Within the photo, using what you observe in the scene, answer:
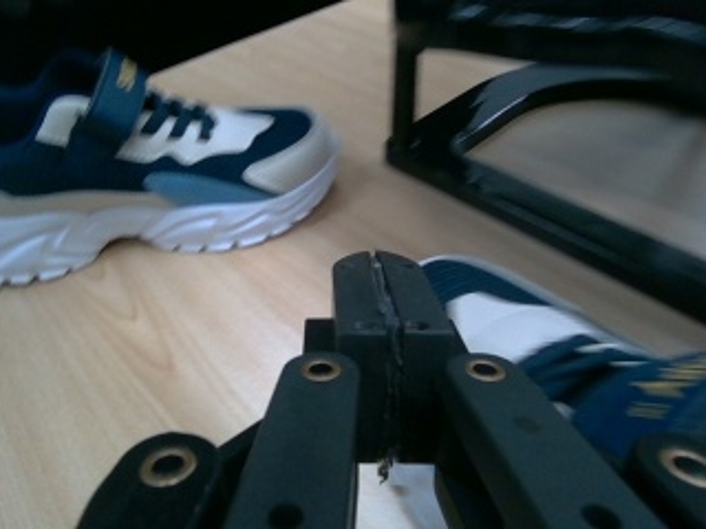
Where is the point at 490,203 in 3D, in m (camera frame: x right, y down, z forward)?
(0.077, -0.034, 0.273)

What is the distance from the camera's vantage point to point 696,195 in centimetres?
28.3

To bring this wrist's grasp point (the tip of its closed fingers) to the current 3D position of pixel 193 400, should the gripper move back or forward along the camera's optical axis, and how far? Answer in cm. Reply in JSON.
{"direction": "forward", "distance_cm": 9.1}

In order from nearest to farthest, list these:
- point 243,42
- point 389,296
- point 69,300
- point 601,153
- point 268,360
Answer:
1. point 389,296
2. point 268,360
3. point 69,300
4. point 601,153
5. point 243,42

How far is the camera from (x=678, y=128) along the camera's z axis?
1.085 feet

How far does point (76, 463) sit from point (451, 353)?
179 millimetres

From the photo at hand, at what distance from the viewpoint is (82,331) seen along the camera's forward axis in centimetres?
23.1

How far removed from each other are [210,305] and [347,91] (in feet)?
0.765

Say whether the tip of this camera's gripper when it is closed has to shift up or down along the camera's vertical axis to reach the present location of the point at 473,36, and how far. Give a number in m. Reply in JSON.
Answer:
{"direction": "up", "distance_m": 0.107}

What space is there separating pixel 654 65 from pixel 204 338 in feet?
0.718

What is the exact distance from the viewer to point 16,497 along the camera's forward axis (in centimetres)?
17.7

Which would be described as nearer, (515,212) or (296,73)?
(515,212)

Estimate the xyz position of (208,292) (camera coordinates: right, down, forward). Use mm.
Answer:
(-75, 14, 247)

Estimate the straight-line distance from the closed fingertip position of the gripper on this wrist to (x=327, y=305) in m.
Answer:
0.126

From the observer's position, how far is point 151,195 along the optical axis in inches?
9.57

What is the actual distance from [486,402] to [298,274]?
196 mm

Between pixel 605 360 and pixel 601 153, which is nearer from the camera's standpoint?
pixel 605 360

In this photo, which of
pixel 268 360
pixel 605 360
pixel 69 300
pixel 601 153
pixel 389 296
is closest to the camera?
pixel 389 296

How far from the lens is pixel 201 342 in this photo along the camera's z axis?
0.734ft

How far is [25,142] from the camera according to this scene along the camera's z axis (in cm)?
21.0

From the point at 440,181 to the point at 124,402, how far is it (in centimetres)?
20.7

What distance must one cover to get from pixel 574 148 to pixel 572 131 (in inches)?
0.87

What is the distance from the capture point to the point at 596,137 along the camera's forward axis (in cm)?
32.7

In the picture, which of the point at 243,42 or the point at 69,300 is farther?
the point at 243,42

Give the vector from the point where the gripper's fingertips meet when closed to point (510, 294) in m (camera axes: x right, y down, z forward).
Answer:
(0.052, 0.004, 0.059)

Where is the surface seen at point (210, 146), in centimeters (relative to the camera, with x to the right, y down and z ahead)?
(-7.3, -6.1, 24.3)

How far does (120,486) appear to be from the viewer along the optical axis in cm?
5.1
